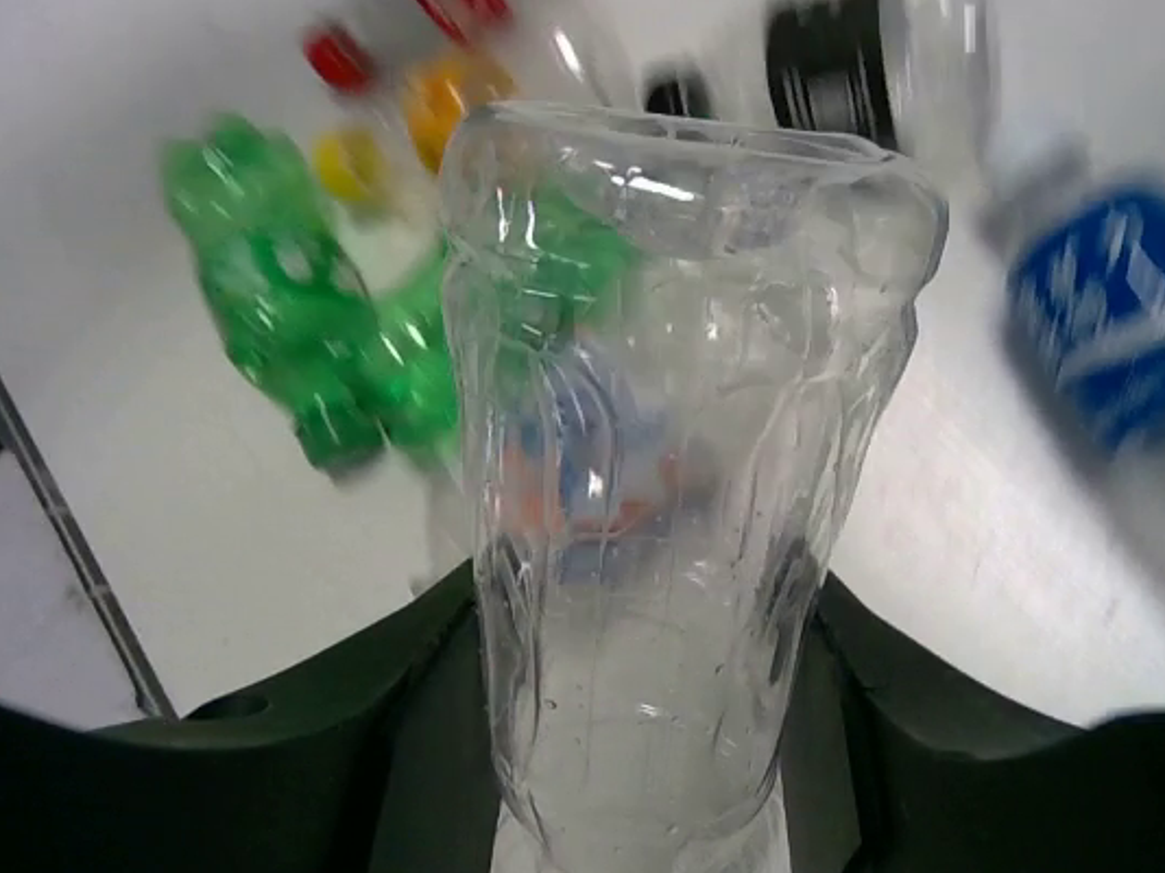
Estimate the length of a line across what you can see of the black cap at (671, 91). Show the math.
Actual size ≈ 2.5 cm
Edges: (644, 91), (705, 91)
Size in pixels = 705 - 644 = 61 px
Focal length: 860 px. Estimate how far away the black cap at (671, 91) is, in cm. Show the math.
Distance from the camera = focal length * actual size / size in pixels = 860 * 2.5 / 61 = 35.2 cm
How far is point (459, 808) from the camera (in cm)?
10.1
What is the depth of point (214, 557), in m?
0.386
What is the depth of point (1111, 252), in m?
0.258
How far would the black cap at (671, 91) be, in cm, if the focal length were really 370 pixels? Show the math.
Distance from the camera = focal length * actual size / size in pixels = 370 * 2.5 / 61 = 15.2 cm
